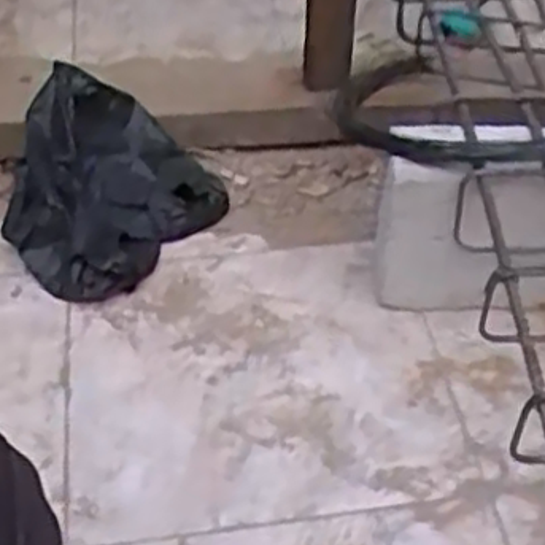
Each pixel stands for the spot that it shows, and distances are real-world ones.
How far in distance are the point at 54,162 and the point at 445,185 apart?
1.695 ft

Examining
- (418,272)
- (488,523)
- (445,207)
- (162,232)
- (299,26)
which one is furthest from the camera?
(299,26)

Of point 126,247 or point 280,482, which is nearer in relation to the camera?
point 280,482

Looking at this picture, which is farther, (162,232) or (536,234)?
(162,232)

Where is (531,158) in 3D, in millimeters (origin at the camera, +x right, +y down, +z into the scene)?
(270, -119, 1043)

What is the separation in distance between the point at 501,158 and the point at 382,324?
249 millimetres

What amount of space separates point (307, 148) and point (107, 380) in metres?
0.516

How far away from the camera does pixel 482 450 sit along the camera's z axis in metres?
1.027

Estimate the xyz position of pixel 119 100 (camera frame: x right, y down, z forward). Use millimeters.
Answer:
(-207, -234, 1395)

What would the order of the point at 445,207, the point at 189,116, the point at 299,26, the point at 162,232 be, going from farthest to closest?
the point at 299,26, the point at 189,116, the point at 162,232, the point at 445,207

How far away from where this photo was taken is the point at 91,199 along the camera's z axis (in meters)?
1.307

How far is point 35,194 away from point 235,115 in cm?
32.4

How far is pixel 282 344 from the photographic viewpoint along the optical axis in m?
1.150

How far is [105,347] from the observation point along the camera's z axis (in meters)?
1.153

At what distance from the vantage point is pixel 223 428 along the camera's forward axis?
1.056 meters

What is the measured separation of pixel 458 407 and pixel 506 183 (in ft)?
0.801

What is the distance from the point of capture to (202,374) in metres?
1.118

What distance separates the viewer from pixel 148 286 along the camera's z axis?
1235mm

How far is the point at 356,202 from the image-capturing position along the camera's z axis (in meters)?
1.387

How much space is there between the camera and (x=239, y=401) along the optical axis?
1086 millimetres

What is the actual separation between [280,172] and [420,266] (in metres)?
0.346

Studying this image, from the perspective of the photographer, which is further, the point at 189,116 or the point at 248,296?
the point at 189,116

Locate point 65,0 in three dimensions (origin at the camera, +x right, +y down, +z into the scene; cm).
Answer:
(-37.1, -48.9, 184.7)
